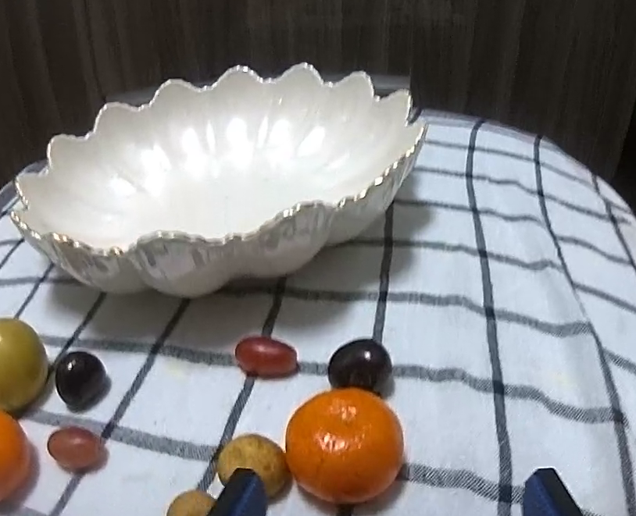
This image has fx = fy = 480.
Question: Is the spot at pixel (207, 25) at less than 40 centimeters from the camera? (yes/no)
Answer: no

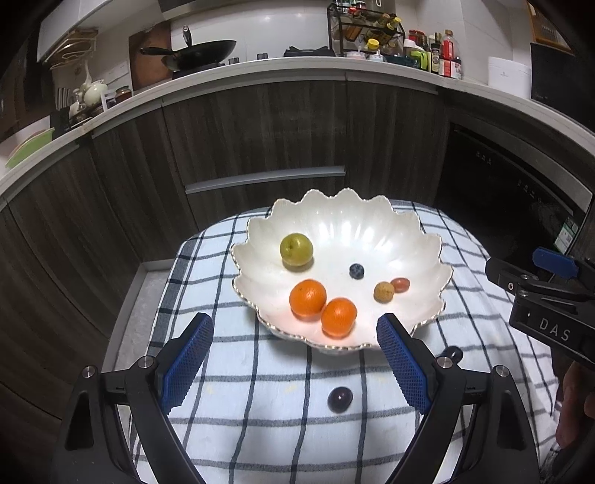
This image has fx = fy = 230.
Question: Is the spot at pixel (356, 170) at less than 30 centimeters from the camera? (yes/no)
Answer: no

